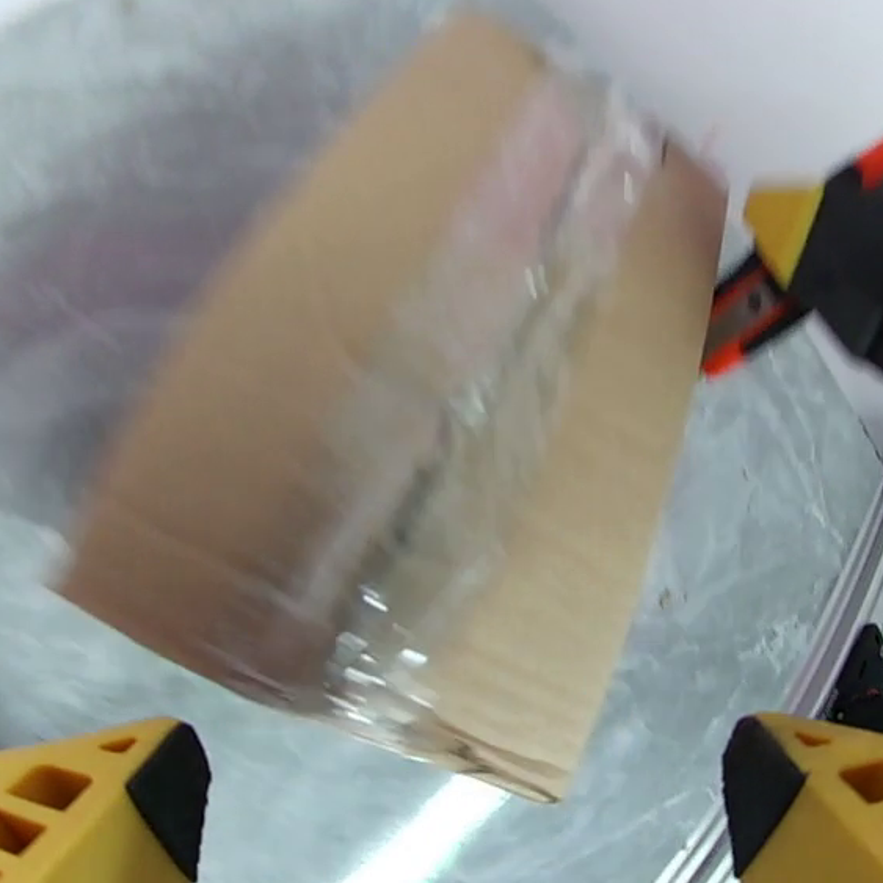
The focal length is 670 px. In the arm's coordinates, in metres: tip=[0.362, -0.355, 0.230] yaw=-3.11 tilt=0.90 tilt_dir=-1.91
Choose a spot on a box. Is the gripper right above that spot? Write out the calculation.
Box: pixel (403, 421)
Spot straight below the gripper: (381, 724)
Error right in the picture ≈ 0.002 m
Error up in the picture ≈ 0.070 m
Picture right, in the arm's axes = (cos(yaw), sin(yaw)) = (cos(-3.11), sin(-3.11)) = (-1.000, -0.032)
Picture up, in the arm's axes = (-sin(yaw), cos(yaw)) = (0.032, -1.000)
Move = error right × picture right + error up × picture up = 0.002 × (-1.000, -0.032) + 0.070 × (0.032, -1.000) = (0.000, -0.070) m
Target = tip + move = (0.362, -0.355) + (0.000, -0.070) = (0.362, -0.425) m
Distance to move = √(0.000² + (-0.070)²) = 0.070 m
Lined up (within 0.02 m)? 0.070 ≥ 0.02, so no
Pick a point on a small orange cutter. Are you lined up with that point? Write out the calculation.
Small orange cutter: pixel (742, 314)
Spot straight below the gripper: (381, 724)
Error right in the picture ≈ 0.129 m
Error up in the picture ≈ 0.132 m
Picture right, in the arm's axes = (cos(yaw), sin(yaw)) = (cos(-3.11), sin(-3.11)) = (-1.000, -0.032)
Picture up, in the arm's axes = (-sin(yaw), cos(yaw)) = (0.032, -1.000)
Move = error right × picture right + error up × picture up = 0.129 × (-1.000, -0.032) + 0.132 × (0.032, -1.000) = (-0.125, -0.136) m
Target = tip + move = (0.362, -0.355) + (-0.125, -0.136) = (0.237, -0.491) m
Distance to move = √((-0.125)² + (-0.136)²) = 0.185 m
Lined up (within 0.02 m)? 0.185 ≥ 0.02, so no
